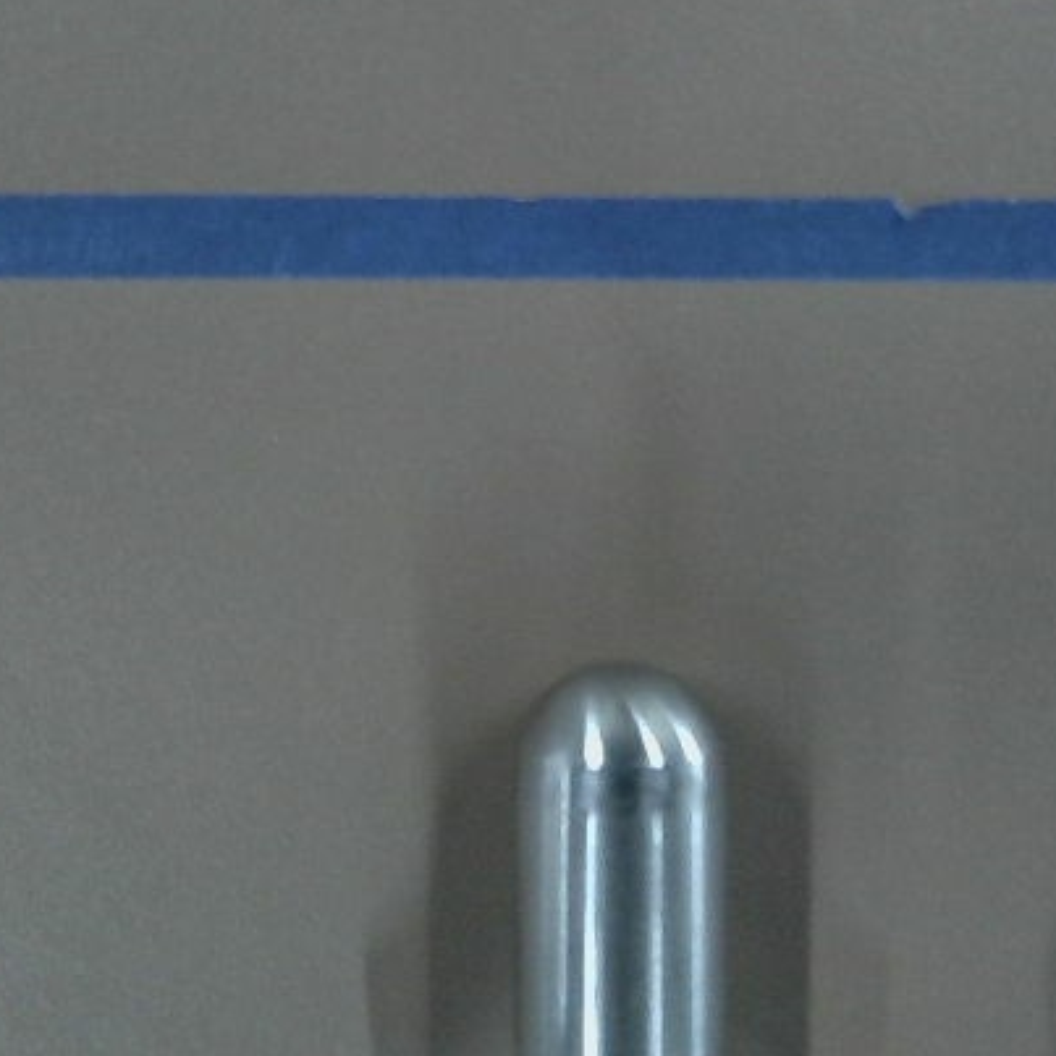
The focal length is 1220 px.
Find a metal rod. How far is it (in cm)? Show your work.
Location: (622, 774)
Edge pixels: (525, 881), (719, 881)
Apparent size = 719 - 525 = 194 px
Actual size ≈ 2.2 cm
Depth = focal length * actual size / apparent size = 1220 * 2.2 / 194 = 13.8 cm
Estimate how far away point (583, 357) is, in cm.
14.7
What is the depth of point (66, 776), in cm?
15.1
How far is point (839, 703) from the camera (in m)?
0.151
